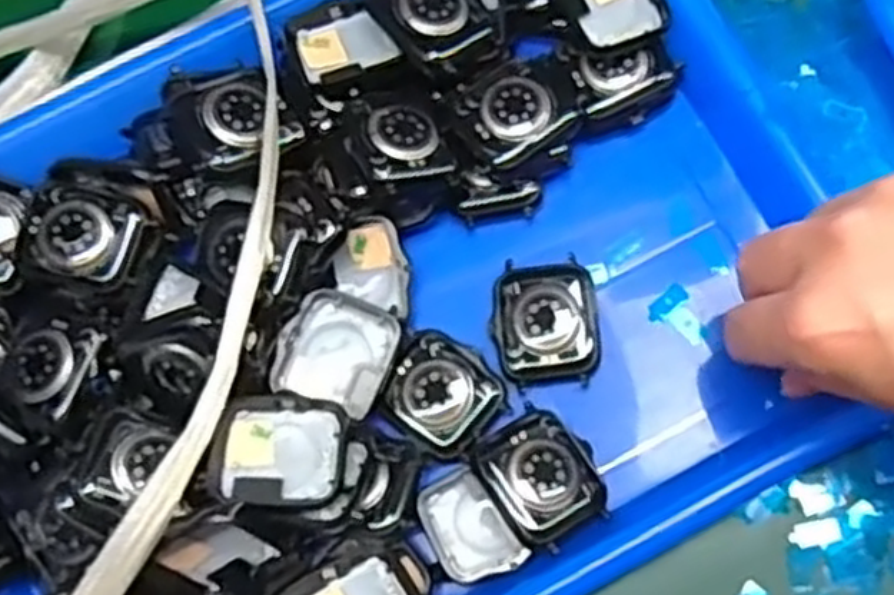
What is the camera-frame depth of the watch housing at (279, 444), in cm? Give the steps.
Edges: (212, 451), (345, 451)
Physical span across the line of sight ≈ 4.4 cm
Apparent span = 345 − 212 = 133 px
Focal length ≈ 990 px
Depth = focal length × physical span ÷ apparent span = 990 × 4.4 ÷ 133 = 32.8 cm
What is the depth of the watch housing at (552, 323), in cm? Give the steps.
Edges: (546, 265), (545, 382)
Physical span across the line of sight ≈ 4.3 cm
Apparent span = √((546 − 545)² + (382 − 265)²) = 117 px
Depth = focal length × physical span ÷ apparent span = 990 × 4.3 ÷ 117 = 36.4 cm
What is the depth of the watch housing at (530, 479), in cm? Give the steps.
Edges: (508, 424), (575, 529)
Physical span across the line of sight ≈ 4.3 cm
Apparent span = √((575 − 508)² + (529 − 424)²) = 125 px
Depth = focal length × physical span ÷ apparent span = 990 × 4.3 ÷ 125 = 34.1 cm
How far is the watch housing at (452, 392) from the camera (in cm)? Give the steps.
Edges: (408, 345), (501, 410)
Physical span across the line of sight ≈ 4.1 cm
Apparent span = √((501 − 408)² + (410 − 345)²) = 113 px
Depth = focal length × physical span ÷ apparent span = 990 × 4.1 ÷ 113 = 35.9 cm
